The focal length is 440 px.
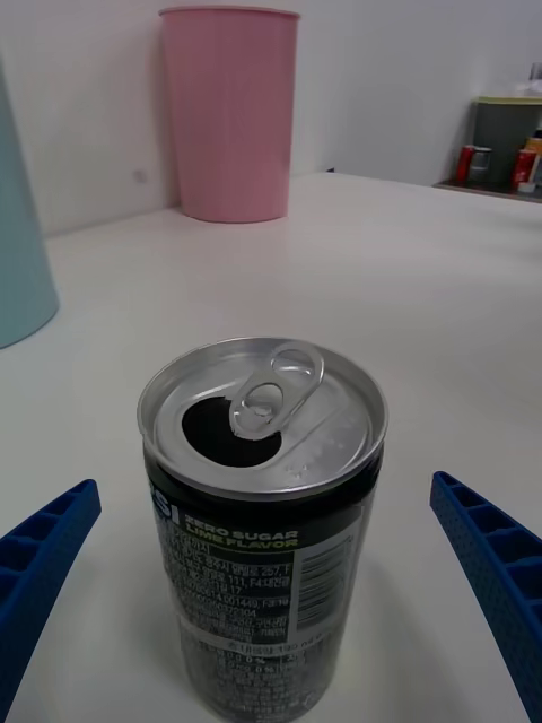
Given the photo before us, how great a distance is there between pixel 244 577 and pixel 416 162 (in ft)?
4.37

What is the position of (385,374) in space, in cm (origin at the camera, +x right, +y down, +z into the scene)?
(7.4, 0.7, 28.1)

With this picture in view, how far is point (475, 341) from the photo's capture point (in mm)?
316

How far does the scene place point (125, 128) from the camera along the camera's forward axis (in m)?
0.55

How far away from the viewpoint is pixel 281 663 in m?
0.11

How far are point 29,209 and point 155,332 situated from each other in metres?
0.12

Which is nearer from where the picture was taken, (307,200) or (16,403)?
(16,403)

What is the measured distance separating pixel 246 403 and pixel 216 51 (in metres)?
0.51

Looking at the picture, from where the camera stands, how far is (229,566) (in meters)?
0.09

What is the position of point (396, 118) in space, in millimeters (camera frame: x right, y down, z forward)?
(303, -585, 1048)

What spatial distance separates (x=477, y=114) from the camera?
1.39 m

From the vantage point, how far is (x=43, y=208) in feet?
1.67

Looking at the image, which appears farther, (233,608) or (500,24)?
(500,24)

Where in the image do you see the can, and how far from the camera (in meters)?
(262, 508), 0.078 meters

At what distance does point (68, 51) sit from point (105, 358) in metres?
0.38

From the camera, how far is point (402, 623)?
0.15 meters

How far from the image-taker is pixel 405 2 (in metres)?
0.90

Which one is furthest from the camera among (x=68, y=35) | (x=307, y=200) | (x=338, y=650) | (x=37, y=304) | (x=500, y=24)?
(x=500, y=24)
